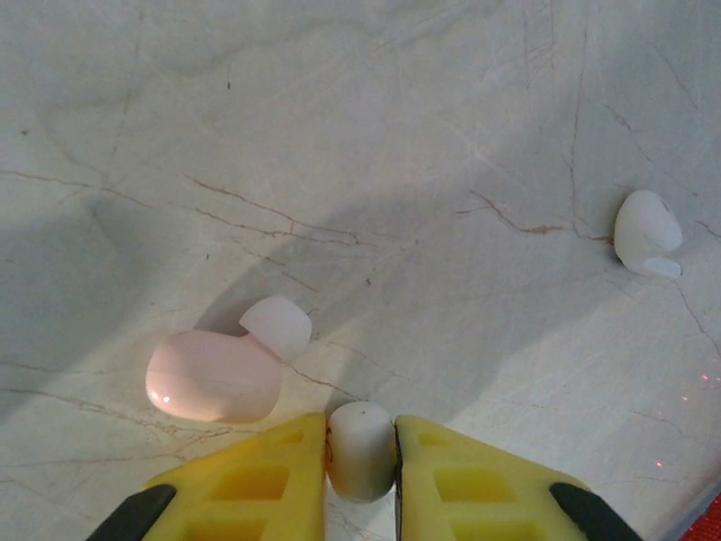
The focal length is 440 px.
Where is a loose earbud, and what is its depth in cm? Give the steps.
Position in the image: (646, 233)
Opposite edges: (613, 230), (681, 235)
Apparent size = sqrt((681 - 613)^2 + (235 - 230)^2) = 68 px
Actual size ≈ 1.5 cm
Distance from the camera = focal length * actual size / apparent size = 440 * 1.5 / 68 = 9.7 cm
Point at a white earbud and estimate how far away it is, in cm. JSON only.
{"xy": [361, 445], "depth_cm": 8.2}
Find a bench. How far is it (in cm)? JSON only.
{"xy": [451, 135], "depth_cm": 8.5}
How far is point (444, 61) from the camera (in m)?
0.080
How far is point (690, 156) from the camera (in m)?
0.115
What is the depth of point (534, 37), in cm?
8.6
